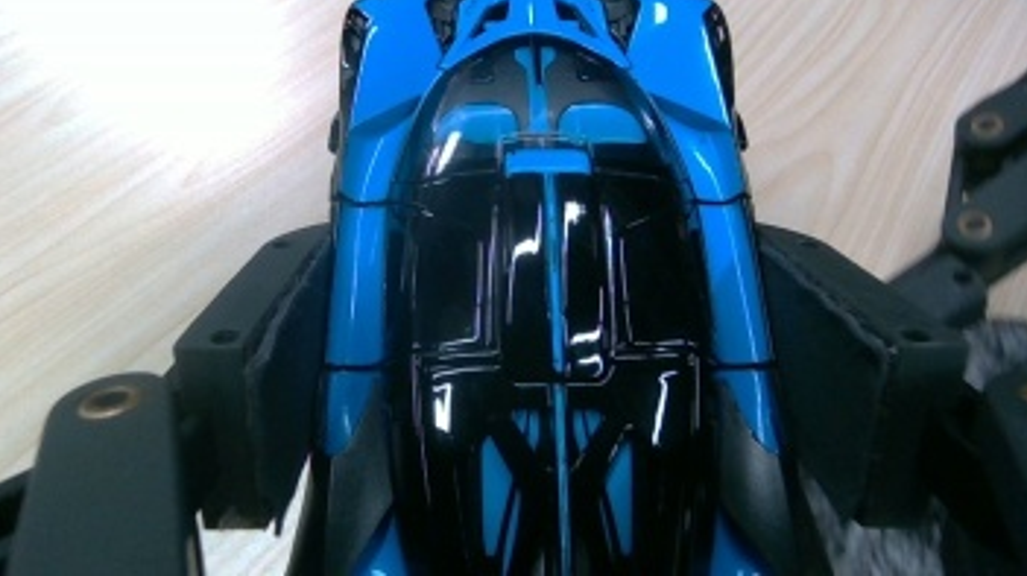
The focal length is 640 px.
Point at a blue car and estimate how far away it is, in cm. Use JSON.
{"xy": [548, 434], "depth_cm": 7.5}
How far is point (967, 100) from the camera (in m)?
0.29
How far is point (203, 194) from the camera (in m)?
0.24
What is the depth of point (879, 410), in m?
0.06
